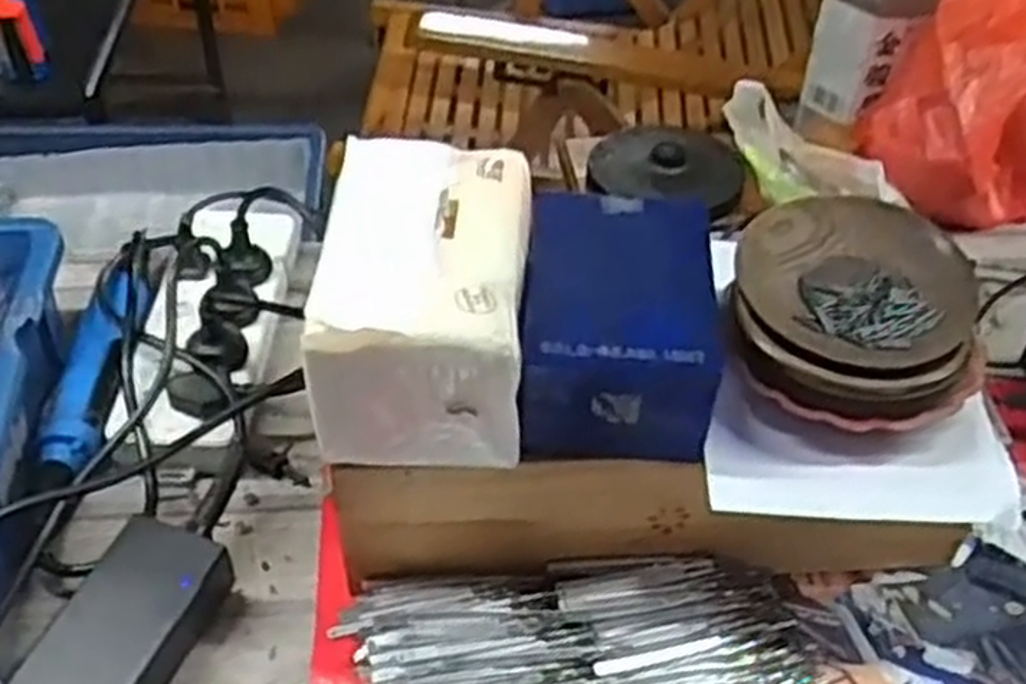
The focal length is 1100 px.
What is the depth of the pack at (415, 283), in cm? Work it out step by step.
Edge pixels: (415, 140), (415, 466)
Actual size ≈ 15.9 cm
Apparent size = 466 - 140 = 326 px
Distance = focal length × actual size / apparent size = 1100 × 15.9 / 326 = 53.7 cm
